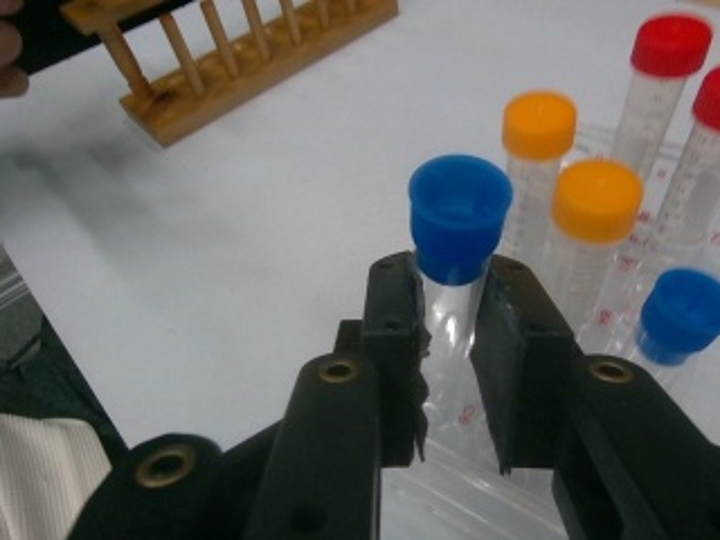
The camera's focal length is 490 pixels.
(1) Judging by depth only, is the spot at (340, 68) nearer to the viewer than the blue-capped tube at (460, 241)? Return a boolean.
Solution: false
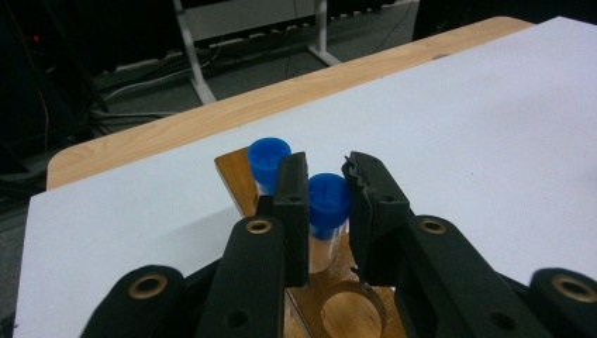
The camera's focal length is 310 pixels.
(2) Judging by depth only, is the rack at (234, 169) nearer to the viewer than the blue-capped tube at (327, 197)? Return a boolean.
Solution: false
